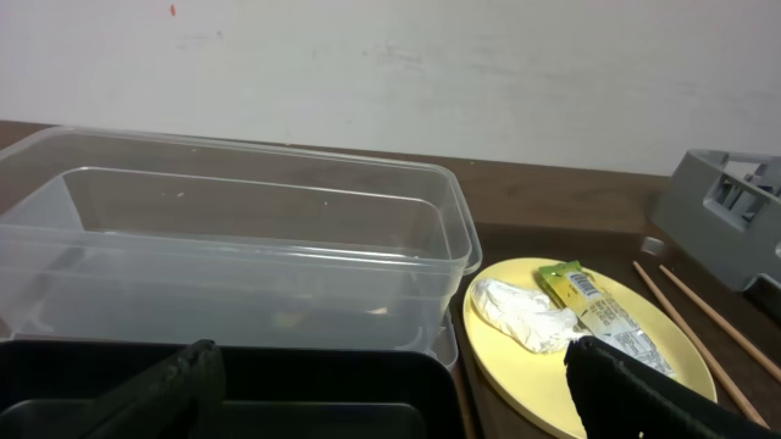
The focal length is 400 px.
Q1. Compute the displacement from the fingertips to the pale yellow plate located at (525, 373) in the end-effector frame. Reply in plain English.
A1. 9.7 cm to the right, 15.5 cm down and 13.9 cm forward in the hand's frame.

